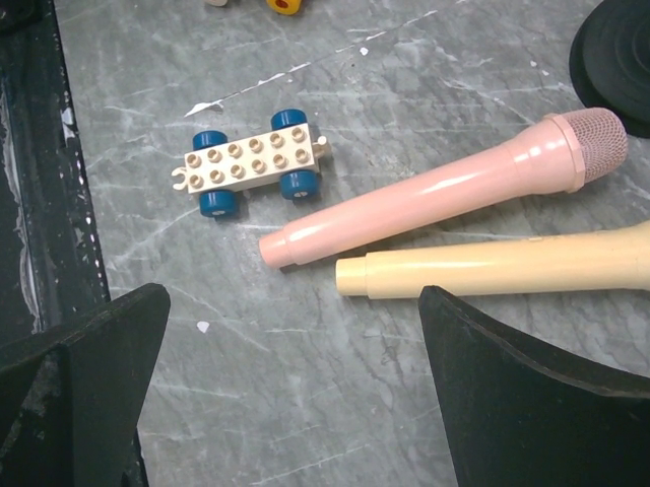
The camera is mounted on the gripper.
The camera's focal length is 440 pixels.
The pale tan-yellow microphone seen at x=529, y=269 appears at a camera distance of 264 millimetres.
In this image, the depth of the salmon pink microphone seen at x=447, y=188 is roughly 279 millimetres.
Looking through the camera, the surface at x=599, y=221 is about 292 millimetres away.
